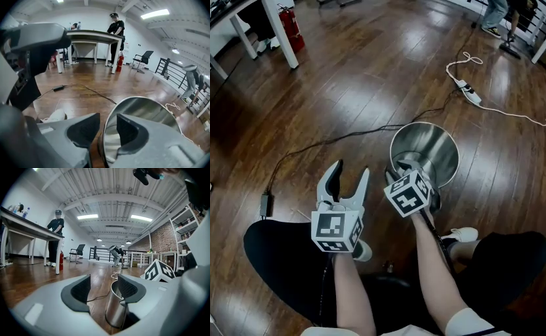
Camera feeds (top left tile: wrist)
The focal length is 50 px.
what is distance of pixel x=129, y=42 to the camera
87.1 in
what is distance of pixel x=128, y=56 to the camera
112.2 in
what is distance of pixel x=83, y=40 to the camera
47.5 in
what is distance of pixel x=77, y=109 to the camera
15.4 in
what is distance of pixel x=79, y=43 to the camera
77.9 in
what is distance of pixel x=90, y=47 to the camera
88.5 in
